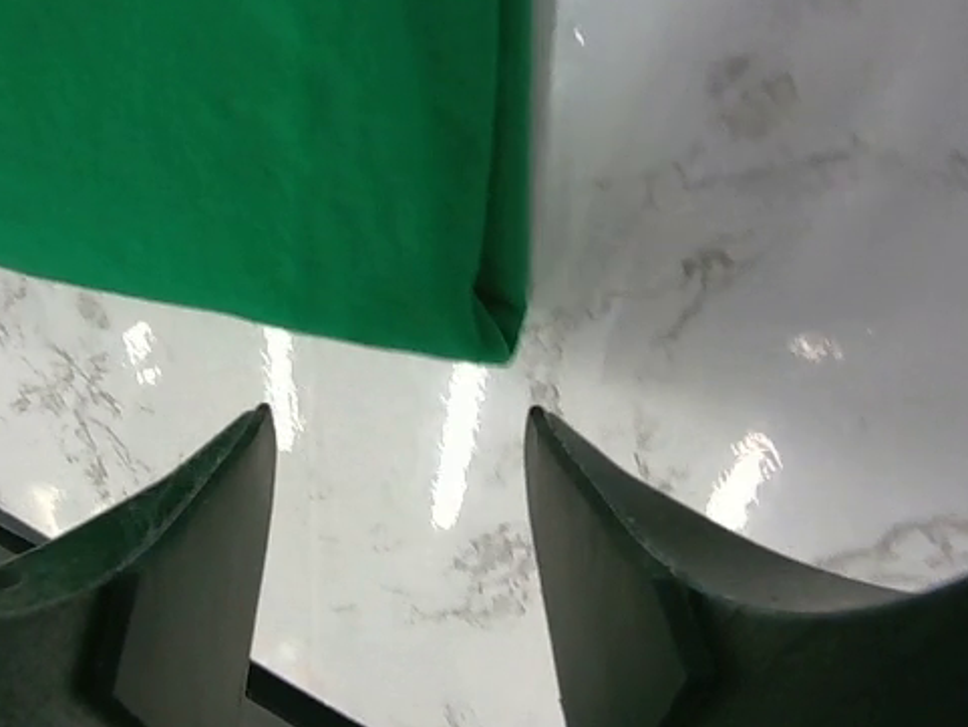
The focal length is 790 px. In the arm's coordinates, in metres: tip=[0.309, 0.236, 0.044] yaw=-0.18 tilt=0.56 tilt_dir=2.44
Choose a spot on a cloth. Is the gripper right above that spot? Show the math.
Cloth: pixel (214, 73)
Going straight down, the gripper lands at: (471, 340)
Error right in the image: about -0.042 m
Error up in the image: about 0.059 m
Image right, in the arm's axes = (cos(yaw), sin(yaw)) = (cos(-0.18), sin(-0.18)) = (0.984, -0.179)
Image up, in the arm's axes = (-sin(yaw), cos(yaw)) = (0.179, 0.984)
Move = error right * image right + error up * image up = -0.042 * (0.984, -0.179) + 0.059 * (0.179, 0.984) = (-0.031, 0.066) m
New position = tip + move = (0.309, 0.236) + (-0.031, 0.066) = (0.278, 0.302) m
Distance to move = sqrt((-0.031)^2 + 0.066^2) = 0.073 m
Lined up (within 0.02 m)? 0.073 >= 0.02, so no
